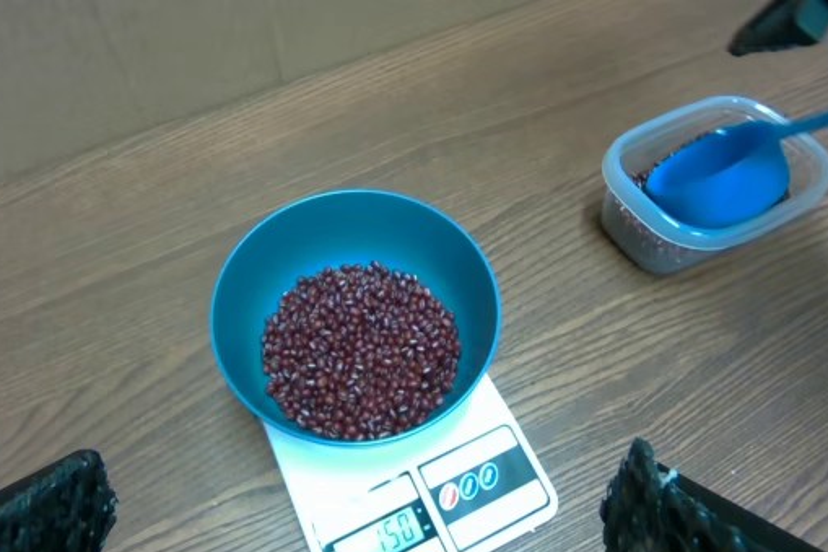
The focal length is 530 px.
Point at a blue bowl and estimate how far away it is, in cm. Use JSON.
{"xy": [347, 227], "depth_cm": 36.8}
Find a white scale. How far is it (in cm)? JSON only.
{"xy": [412, 505], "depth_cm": 32.7}
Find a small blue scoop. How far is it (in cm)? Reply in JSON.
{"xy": [719, 181], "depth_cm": 37.0}
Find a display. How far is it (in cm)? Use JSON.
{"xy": [391, 534], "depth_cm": 32.0}
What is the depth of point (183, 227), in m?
0.472
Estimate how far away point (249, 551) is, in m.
0.333
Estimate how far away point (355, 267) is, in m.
0.384
